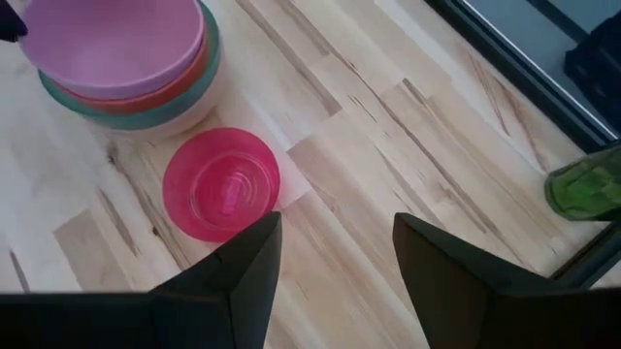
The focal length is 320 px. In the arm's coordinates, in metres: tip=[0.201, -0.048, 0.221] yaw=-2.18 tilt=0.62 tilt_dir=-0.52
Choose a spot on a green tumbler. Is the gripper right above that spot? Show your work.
Green tumbler: pixel (583, 185)
Where the gripper would land: (333, 249)
Error right in the image ~ 0.238 m
Error up in the image ~ 0.057 m
Image right, in the arm's axes = (cos(yaw), sin(yaw)) = (cos(-2.18), sin(-2.18)) = (-0.572, -0.820)
Image up, in the arm's axes = (-sin(yaw), cos(yaw)) = (0.820, -0.572)
Move = error right * image right + error up * image up = 0.238 * (-0.572, -0.820) + 0.057 * (0.820, -0.572) = (-0.089, -0.228) m
Goal = tip + move = (0.201, -0.048) + (-0.089, -0.228) = (0.112, -0.276) m
Length of the move = sqrt((-0.089)**2 + (-0.228)**2) = 0.245 m
Lined up (within 0.02 m)? 0.245 >= 0.02, so no
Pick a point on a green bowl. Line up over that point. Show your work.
Green bowl: pixel (147, 119)
Where the gripper would land: (333, 249)
Error right in the image ~ -0.171 m
Error up in the image ~ 0.115 m
Image right, in the arm's axes = (cos(yaw), sin(yaw)) = (cos(-2.18), sin(-2.18)) = (-0.572, -0.820)
Image up, in the arm's axes = (-sin(yaw), cos(yaw)) = (0.820, -0.572)
Move = error right * image right + error up * image up = -0.171 * (-0.572, -0.820) + 0.115 * (0.820, -0.572) = (0.192, 0.074) m
Goal = tip + move = (0.201, -0.048) + (0.192, 0.074) = (0.393, 0.026) m
Length of the move = sqrt(0.192**2 + 0.074**2) = 0.206 m
Lined up before the move (within 0.02 m)? 0.206 >= 0.02, so no
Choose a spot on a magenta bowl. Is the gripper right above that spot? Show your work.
Magenta bowl: pixel (113, 47)
Where the gripper would land: (333, 249)
Error right in the image ~ -0.202 m
Error up in the image ~ 0.179 m
Image right, in the arm's axes = (cos(yaw), sin(yaw)) = (cos(-2.18), sin(-2.18)) = (-0.572, -0.820)
Image up, in the arm's axes = (-sin(yaw), cos(yaw)) = (0.820, -0.572)
Move = error right * image right + error up * image up = -0.202 * (-0.572, -0.820) + 0.179 * (0.820, -0.572) = (0.262, 0.063) m
Goal = tip + move = (0.201, -0.048) + (0.262, 0.063) = (0.463, 0.015) m
Length of the move = sqrt(0.262**2 + 0.063**2) = 0.269 m
Lined up (within 0.02 m)? 0.269 >= 0.02, so no
